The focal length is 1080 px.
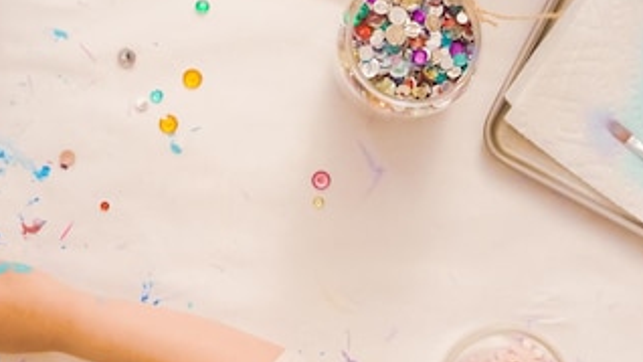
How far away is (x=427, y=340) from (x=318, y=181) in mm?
138

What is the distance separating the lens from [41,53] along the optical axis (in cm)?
78

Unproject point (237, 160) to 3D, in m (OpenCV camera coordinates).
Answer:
(-0.06, -0.01, 0.78)

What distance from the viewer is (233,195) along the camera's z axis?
78 cm

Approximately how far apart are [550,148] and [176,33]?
28cm

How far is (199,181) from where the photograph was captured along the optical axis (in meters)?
0.78

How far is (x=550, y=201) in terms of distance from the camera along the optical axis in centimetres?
78

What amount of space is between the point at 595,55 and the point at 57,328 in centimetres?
42

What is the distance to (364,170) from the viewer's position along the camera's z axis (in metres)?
0.78

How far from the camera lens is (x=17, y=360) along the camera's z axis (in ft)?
2.52

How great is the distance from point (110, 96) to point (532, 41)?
1.00 feet

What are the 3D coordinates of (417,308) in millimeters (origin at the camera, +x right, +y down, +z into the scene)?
(69, 91, 779)

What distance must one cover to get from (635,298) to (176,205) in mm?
336

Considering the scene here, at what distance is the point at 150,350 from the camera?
2.42 ft

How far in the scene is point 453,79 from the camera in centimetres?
71

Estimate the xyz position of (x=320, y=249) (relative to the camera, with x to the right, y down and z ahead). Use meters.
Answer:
(0.00, 0.05, 0.78)

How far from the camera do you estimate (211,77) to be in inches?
30.7

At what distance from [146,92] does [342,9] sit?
153mm
